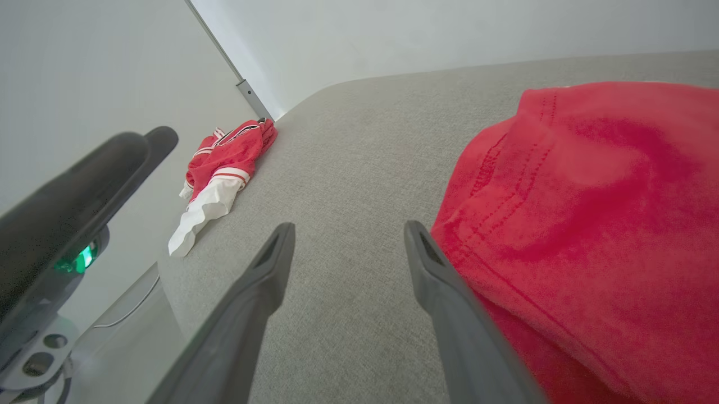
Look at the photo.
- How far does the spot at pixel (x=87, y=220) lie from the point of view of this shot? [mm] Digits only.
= 87
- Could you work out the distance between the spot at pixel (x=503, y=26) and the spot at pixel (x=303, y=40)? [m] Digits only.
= 0.56
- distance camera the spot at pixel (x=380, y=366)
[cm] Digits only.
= 15
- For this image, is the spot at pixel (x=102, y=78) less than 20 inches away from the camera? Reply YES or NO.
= NO
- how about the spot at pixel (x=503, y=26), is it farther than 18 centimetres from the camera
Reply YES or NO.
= YES
